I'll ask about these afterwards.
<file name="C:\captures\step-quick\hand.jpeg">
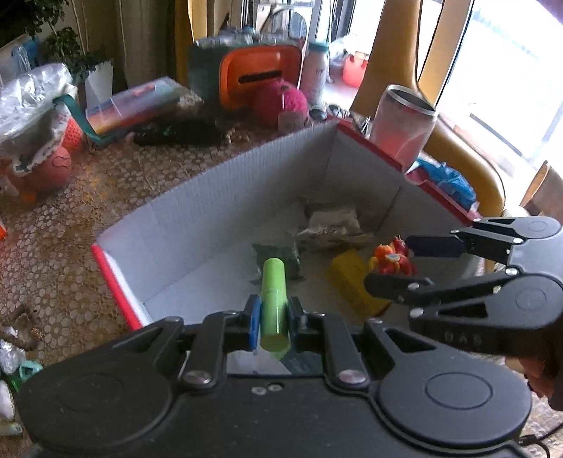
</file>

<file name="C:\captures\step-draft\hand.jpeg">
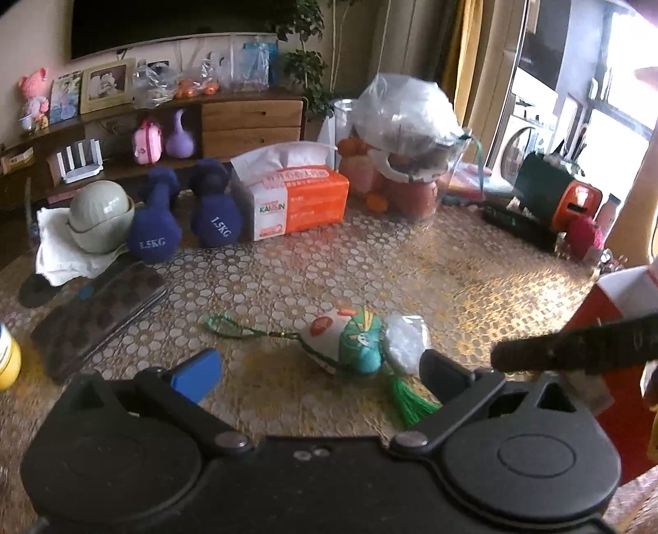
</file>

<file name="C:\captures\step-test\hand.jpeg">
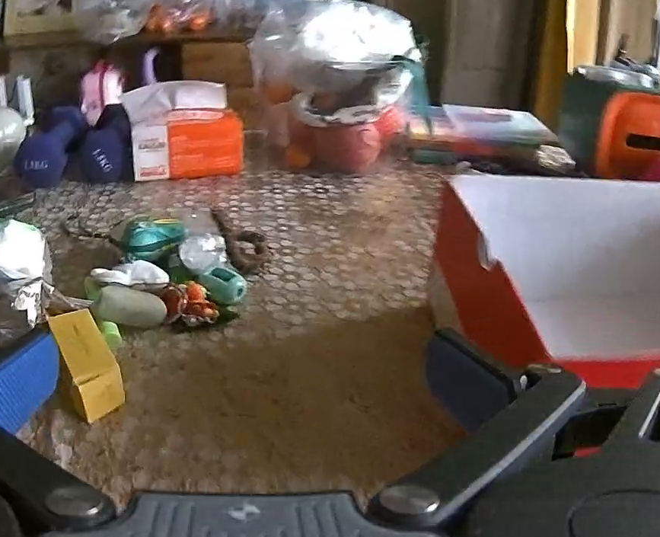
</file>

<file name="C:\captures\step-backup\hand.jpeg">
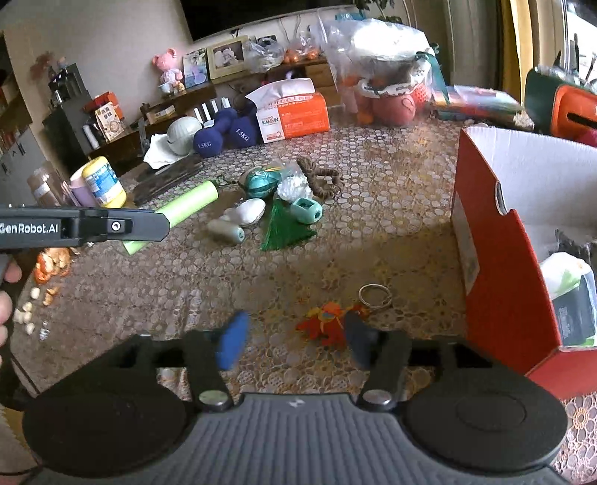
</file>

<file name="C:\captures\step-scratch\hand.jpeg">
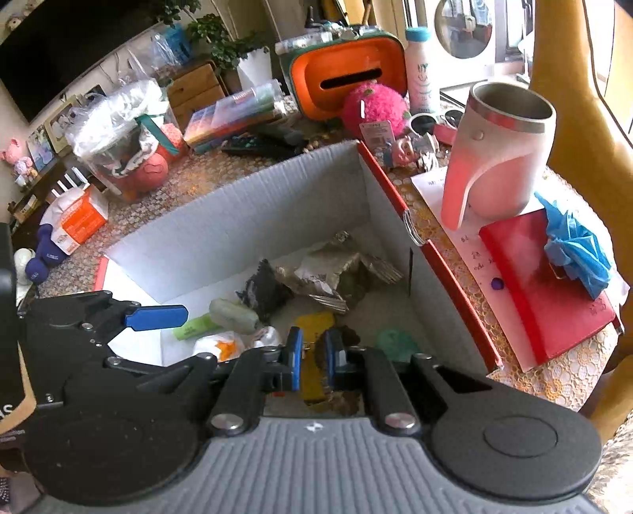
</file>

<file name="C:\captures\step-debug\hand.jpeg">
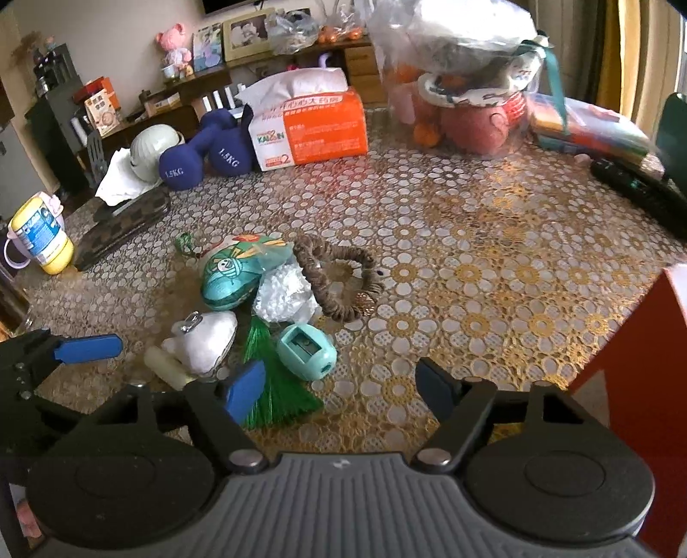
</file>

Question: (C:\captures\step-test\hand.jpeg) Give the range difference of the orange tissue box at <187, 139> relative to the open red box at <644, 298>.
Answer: 15.4 cm

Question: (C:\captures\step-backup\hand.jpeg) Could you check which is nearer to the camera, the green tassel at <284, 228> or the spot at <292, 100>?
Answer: the green tassel at <284, 228>

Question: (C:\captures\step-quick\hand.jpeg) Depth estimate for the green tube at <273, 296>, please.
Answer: 13.9 cm

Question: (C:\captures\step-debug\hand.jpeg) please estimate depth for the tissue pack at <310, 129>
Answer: 32.0 cm

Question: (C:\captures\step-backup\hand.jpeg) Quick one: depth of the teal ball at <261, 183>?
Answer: 32.5 cm

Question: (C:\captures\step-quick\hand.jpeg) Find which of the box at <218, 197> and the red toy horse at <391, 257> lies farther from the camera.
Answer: the box

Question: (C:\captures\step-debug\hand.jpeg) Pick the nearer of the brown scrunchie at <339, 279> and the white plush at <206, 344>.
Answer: the white plush

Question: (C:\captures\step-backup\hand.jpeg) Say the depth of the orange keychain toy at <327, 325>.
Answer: 20.4 cm

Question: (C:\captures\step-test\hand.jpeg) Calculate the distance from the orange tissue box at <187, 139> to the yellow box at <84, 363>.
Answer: 36.6 cm

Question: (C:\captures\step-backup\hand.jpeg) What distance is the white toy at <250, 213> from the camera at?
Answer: 30.6 cm

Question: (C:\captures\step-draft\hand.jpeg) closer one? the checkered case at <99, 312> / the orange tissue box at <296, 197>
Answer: the checkered case

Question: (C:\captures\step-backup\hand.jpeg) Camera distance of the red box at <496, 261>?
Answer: 14.0 cm

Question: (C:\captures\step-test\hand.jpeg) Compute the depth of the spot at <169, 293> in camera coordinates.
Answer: 41.6 cm

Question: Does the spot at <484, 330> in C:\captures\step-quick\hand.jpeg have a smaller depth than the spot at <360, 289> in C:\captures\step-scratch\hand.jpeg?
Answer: yes

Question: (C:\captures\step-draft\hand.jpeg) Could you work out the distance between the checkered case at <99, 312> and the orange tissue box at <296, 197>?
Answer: 24.3 cm

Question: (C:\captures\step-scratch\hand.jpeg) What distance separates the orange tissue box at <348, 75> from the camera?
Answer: 37.8 cm

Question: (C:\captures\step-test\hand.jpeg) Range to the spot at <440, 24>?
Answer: 186.8 cm

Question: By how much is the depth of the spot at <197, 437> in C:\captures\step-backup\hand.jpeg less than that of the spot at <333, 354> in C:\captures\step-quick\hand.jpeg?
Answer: 2.8 cm

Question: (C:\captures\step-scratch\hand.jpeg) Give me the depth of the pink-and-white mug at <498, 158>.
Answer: 19.6 cm

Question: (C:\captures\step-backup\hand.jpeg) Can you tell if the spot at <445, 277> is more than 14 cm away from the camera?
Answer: yes

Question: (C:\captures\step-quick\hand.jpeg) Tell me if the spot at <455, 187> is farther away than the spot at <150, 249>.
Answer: yes

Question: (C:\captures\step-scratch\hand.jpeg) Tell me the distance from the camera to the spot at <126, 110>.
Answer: 38.8 cm

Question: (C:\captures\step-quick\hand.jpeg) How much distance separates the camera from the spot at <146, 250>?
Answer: 19.7 cm

